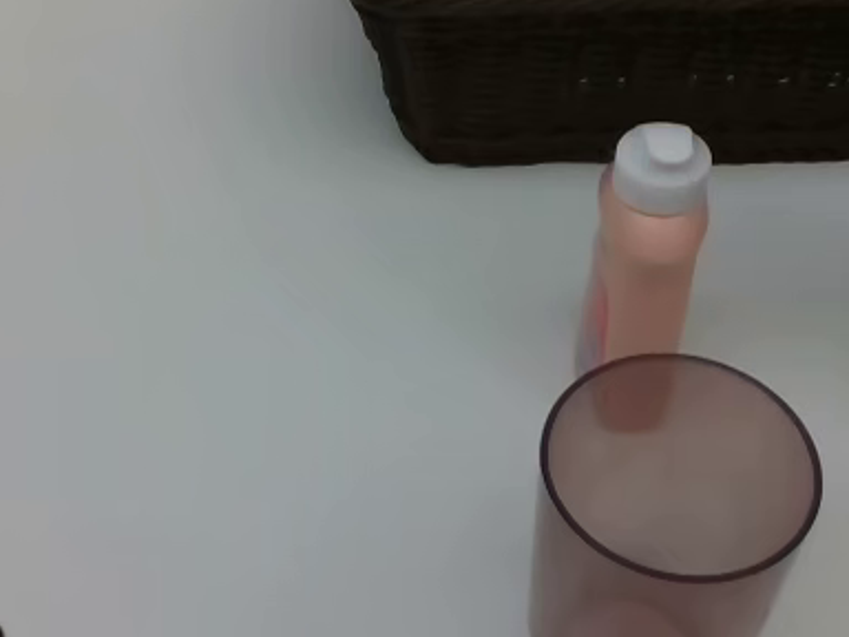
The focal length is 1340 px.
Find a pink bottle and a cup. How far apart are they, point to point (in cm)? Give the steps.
Pink bottle: pixel (655, 180), depth: about 38.9 cm
Cup: pixel (679, 472), depth: about 38.8 cm
Offset across the image: about 8.5 cm
Depth offset = 38.9 - 38.8 = 0.1 cm
Total distance = sqrt(offset across the image^2 + depth offset^2) = sqrt(8.5^2 + 0.1^2) = 8.5 cm
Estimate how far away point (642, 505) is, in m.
0.400
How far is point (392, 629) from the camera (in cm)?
41.8
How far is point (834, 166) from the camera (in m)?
0.552
